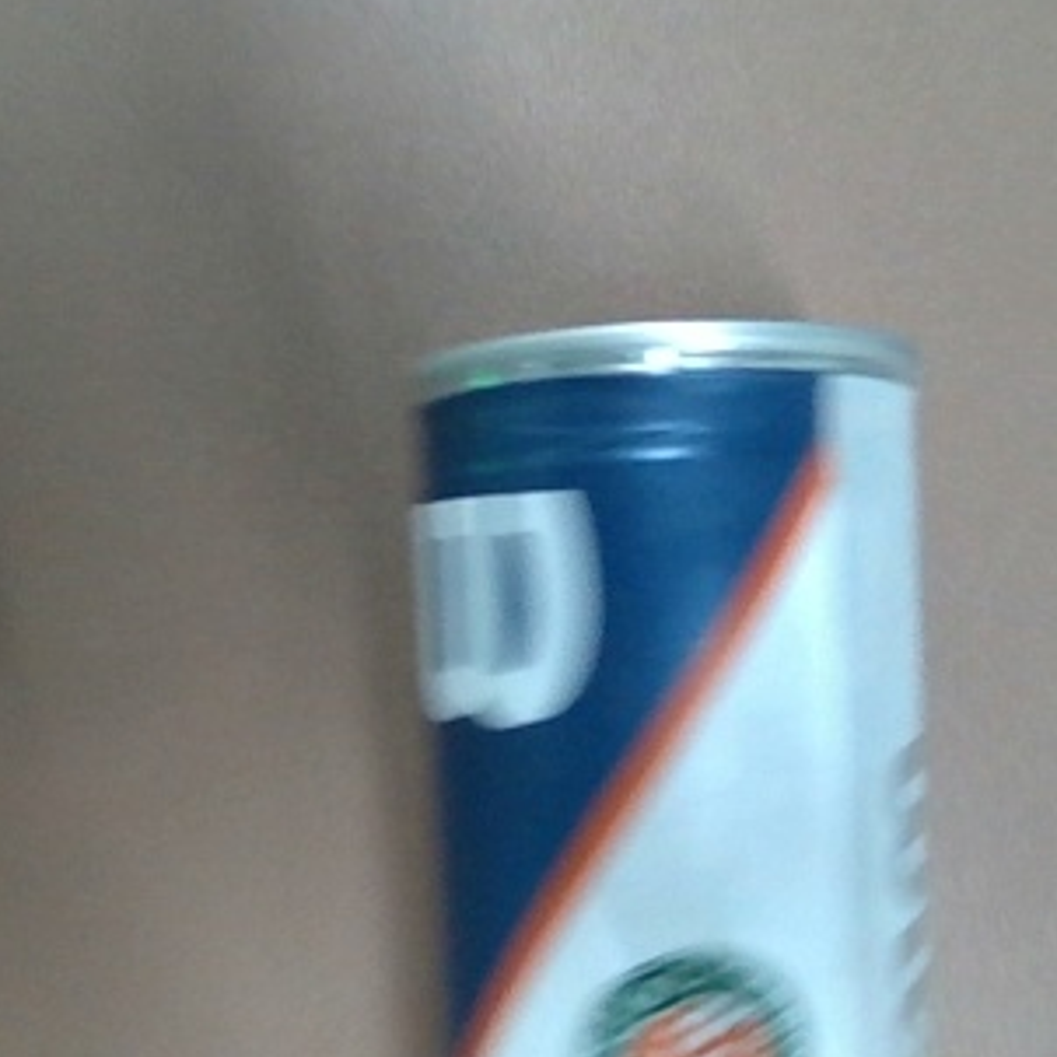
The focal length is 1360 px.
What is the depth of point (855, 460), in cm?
19.6
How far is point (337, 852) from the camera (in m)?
0.257
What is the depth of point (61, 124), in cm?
25.4
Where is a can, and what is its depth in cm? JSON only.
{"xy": [684, 841], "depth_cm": 19.3}
